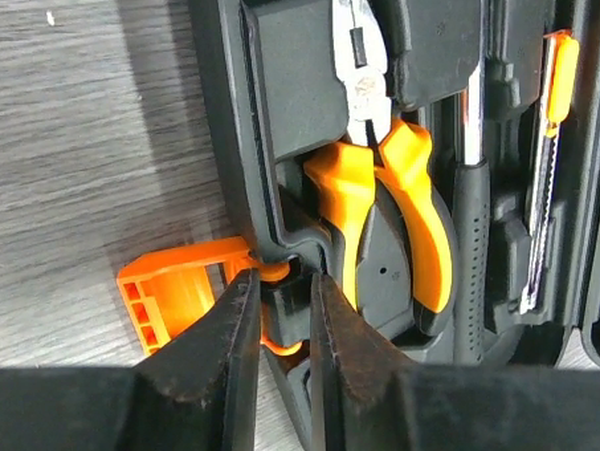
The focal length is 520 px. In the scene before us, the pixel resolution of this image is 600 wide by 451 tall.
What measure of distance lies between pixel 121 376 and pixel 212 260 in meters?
0.109

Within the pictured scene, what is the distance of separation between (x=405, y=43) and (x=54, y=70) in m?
0.091

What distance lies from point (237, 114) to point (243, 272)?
0.145ft

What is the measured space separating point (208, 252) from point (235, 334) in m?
0.053

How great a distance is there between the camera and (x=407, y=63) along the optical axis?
145 millimetres

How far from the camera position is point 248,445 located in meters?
0.105

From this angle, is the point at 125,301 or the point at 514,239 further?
the point at 514,239

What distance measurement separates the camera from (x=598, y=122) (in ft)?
0.633

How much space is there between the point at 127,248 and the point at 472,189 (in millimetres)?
116

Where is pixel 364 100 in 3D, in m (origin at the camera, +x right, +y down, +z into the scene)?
(0.018, -0.034, 0.142)

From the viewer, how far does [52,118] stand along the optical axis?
12.7 cm

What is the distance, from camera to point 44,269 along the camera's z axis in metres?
0.141

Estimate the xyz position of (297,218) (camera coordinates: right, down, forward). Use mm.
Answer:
(-1, -2, 142)

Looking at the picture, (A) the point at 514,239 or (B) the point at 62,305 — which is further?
(A) the point at 514,239

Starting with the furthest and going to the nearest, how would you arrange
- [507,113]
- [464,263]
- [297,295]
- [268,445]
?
[268,445] > [464,263] > [507,113] > [297,295]

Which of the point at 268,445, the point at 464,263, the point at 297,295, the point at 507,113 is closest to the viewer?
the point at 297,295

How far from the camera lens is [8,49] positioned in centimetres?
11.7

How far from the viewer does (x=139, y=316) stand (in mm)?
150

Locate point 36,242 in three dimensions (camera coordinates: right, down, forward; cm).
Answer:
(-7.0, 0.4, 13.7)

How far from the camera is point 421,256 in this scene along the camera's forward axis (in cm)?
18.0

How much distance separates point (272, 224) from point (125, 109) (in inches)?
1.95

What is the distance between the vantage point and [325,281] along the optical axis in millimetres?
133
